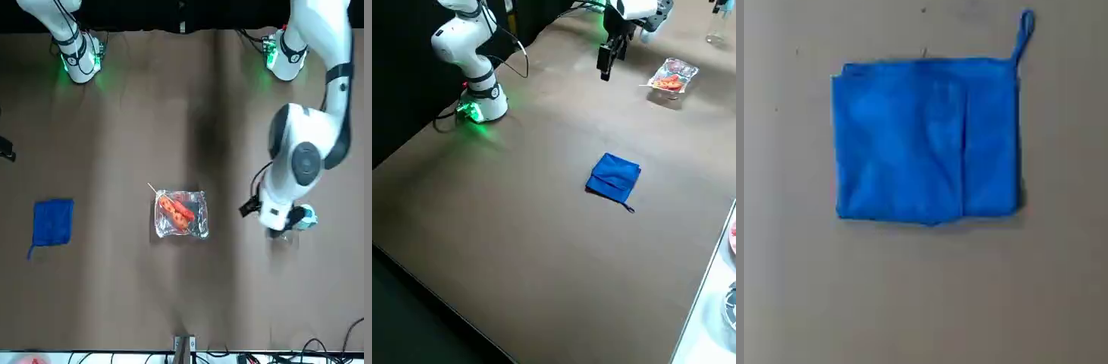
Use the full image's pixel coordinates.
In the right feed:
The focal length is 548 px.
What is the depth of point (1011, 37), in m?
0.493
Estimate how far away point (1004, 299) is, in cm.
54.2
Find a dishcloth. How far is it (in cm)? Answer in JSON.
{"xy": [925, 144], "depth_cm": 50.5}
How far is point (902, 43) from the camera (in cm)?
49.8
